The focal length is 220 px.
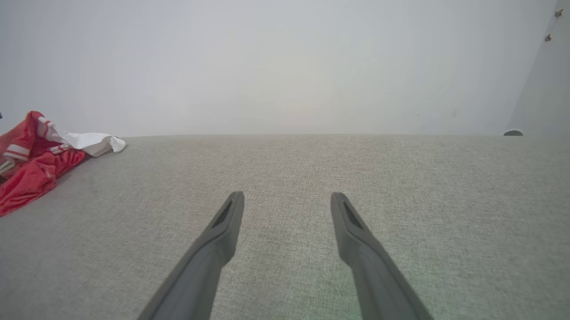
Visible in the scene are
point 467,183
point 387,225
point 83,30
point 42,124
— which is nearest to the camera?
point 387,225

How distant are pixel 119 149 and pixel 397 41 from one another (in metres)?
0.501

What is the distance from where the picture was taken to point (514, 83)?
0.364 m

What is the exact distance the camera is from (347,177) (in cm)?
20.8

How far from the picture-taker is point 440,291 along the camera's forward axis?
0.381 ft

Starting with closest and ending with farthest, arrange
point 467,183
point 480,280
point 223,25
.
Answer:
point 480,280
point 467,183
point 223,25

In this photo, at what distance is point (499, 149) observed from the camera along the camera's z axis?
225 millimetres

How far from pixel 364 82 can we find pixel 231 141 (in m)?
0.280

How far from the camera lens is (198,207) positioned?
0.653 ft

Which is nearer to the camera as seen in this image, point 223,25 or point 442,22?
point 442,22

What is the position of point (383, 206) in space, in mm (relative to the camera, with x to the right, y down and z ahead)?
(76, 36, 171)

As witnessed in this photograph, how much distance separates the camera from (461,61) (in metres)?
0.368

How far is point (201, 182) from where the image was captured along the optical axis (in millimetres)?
234

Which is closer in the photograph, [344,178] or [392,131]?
[344,178]

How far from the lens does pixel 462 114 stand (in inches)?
16.20

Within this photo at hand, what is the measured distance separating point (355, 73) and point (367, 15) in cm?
9.6

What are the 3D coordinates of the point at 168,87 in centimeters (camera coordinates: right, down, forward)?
(-28.1, -17.4, 52.9)

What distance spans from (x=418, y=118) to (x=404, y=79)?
0.086 metres

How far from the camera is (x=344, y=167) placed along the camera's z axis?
222 millimetres

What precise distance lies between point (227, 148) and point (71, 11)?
558 mm

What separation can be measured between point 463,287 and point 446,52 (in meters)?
0.398

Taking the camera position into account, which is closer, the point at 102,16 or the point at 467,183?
the point at 467,183

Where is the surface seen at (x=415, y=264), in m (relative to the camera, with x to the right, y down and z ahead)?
(0.078, 0.063, 0.131)
